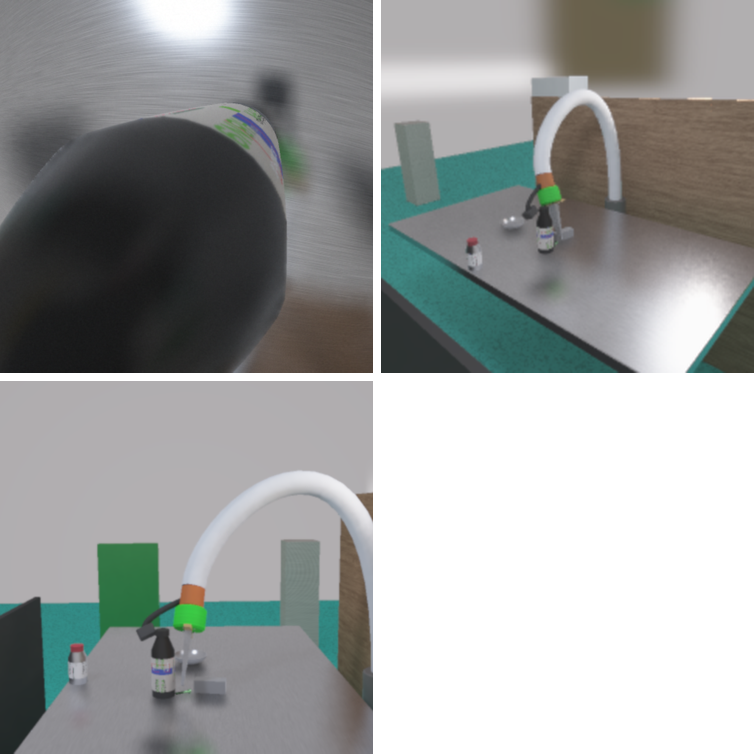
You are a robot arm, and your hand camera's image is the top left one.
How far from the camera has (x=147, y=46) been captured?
113 mm

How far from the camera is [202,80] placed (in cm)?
11.2

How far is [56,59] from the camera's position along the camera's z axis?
14.0cm

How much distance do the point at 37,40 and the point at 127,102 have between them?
131 millimetres

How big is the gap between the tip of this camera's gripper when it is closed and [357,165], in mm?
116

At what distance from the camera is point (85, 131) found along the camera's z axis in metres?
0.157

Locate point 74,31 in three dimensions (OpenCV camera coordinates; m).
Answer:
(-0.086, -0.122, 0.124)

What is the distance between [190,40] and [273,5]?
5.1 cm

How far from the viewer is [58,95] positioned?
15.4 centimetres

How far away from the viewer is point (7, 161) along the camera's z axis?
0.237 meters

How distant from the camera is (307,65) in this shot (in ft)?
0.289

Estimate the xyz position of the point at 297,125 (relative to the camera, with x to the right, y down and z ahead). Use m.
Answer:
(0.059, -0.032, 0.103)

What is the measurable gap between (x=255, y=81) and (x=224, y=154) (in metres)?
0.096

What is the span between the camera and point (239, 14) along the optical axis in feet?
0.291

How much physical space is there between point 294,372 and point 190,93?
13.56 inches

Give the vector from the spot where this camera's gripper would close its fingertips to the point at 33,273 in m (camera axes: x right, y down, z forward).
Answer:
(0.000, -0.014, -0.109)

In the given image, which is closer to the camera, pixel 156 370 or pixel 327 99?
pixel 156 370

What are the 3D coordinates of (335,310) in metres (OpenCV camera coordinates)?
(0.130, 0.105, 0.135)

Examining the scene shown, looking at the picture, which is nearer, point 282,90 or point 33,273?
point 33,273

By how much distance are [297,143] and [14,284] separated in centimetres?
12.4

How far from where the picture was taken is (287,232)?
128 mm

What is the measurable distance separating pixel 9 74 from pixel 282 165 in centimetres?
29.2
